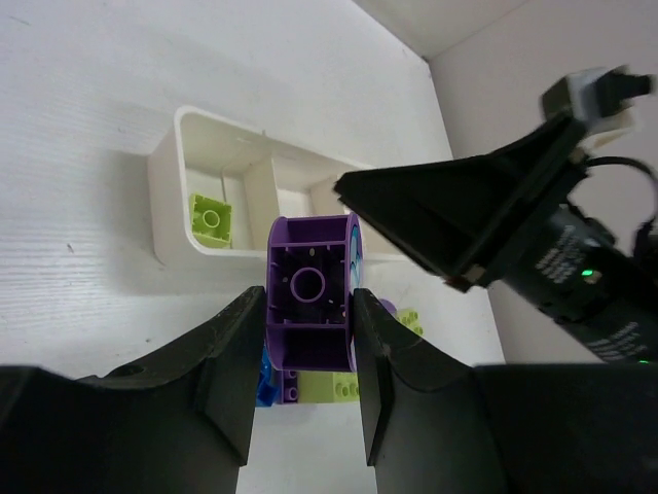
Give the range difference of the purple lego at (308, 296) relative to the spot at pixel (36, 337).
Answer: -63 millimeters, approximately.
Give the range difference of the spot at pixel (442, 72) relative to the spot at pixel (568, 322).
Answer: 624 millimeters, approximately.
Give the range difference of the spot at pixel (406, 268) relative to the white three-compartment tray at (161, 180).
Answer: 271 millimeters, approximately.
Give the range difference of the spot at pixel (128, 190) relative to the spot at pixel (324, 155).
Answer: -76 millimeters, approximately.
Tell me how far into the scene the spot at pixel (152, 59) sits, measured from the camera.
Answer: 314 millimeters or so.
